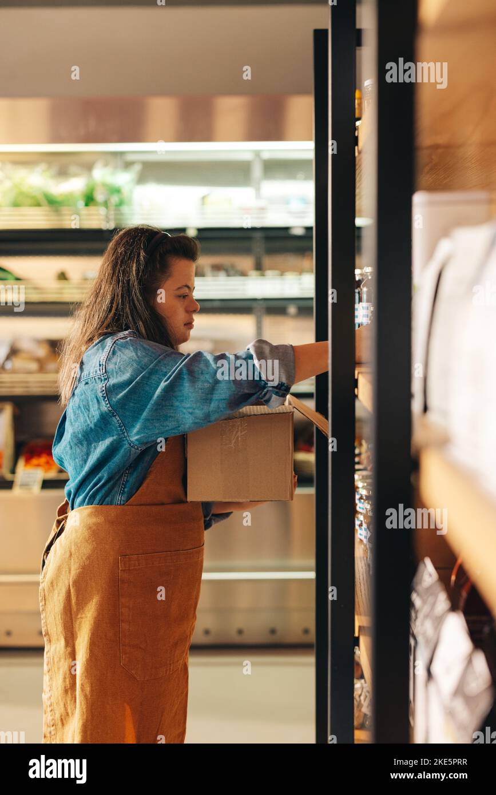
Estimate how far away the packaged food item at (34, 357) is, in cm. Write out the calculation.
Edge pixels: (0, 355), (60, 355)
Physical size: about 32.6 cm
Size in the image = 60 - 0 = 60 px
Focal length: about 660 px
Depth = focal length * physical size / size in the image = 660 * 32.6 / 60 = 358.6 cm
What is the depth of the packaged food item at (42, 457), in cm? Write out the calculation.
Edge pixels: (25, 446), (58, 472)
Physical size: about 22.8 cm
Size in the image = sqrt((58 - 25)^2 + (472 - 446)^2) = 42 px
Depth = focal length * physical size / size in the image = 660 * 22.8 / 42 = 358.3 cm
